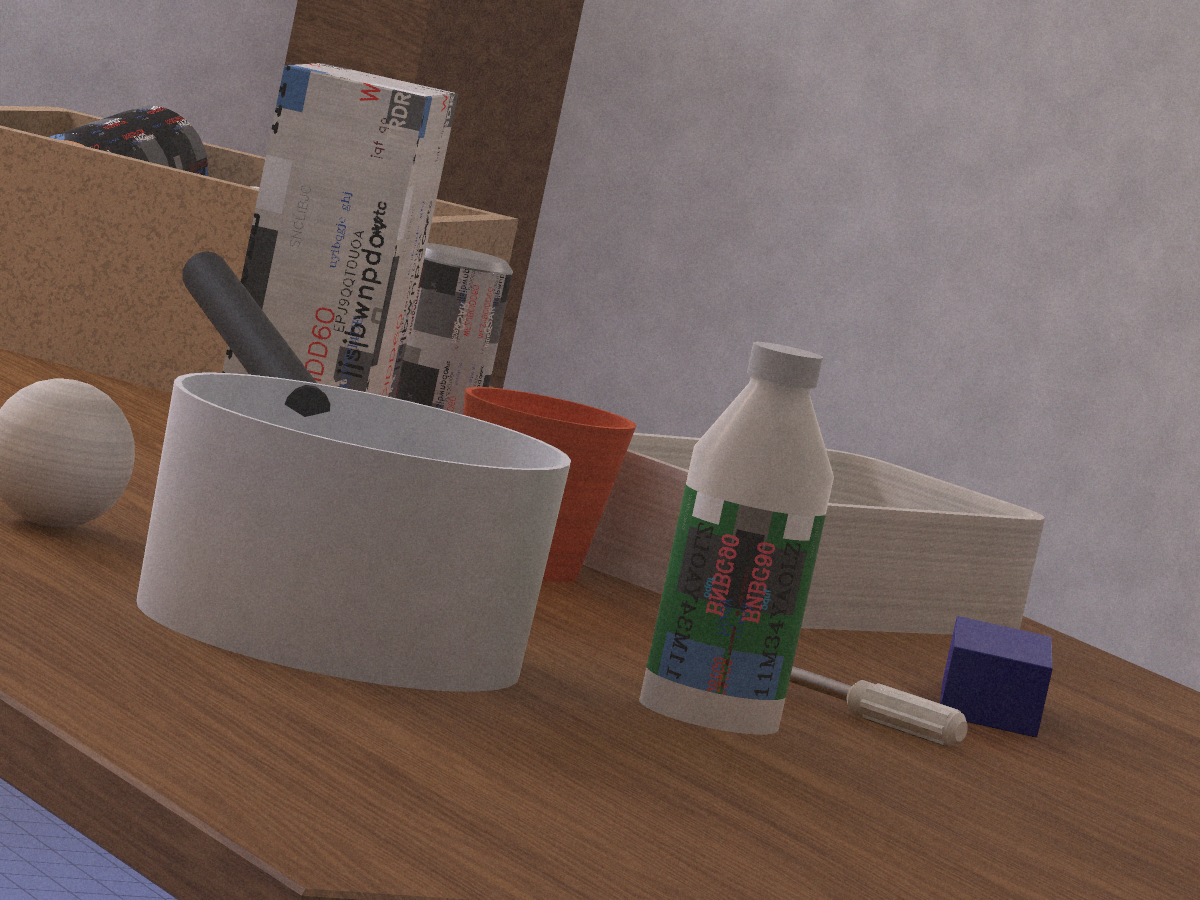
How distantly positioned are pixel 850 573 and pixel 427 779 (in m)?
0.58

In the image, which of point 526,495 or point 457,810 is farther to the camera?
point 526,495

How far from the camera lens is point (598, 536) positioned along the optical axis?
2.42 m

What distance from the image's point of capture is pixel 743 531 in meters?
2.05

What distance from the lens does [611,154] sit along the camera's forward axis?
5.09 metres

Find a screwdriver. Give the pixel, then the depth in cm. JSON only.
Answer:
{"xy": [891, 708], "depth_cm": 214.9}

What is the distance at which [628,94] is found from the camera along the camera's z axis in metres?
5.08

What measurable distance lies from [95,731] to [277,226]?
546 mm

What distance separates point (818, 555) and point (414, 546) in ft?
1.35

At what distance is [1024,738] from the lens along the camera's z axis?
7.220 feet

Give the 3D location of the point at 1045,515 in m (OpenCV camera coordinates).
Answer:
(0.491, 0.072, 5.431)

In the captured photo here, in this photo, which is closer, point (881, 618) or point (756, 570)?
point (756, 570)

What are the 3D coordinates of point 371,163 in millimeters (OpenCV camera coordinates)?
(-106, -133, 2296)

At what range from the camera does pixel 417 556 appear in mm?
2001

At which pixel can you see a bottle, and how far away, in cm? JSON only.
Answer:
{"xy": [743, 554], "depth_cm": 205.6}

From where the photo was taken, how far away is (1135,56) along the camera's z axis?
17.570ft

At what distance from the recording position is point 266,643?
2.00 metres

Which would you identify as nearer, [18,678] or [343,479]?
[18,678]

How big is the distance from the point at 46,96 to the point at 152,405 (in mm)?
2180
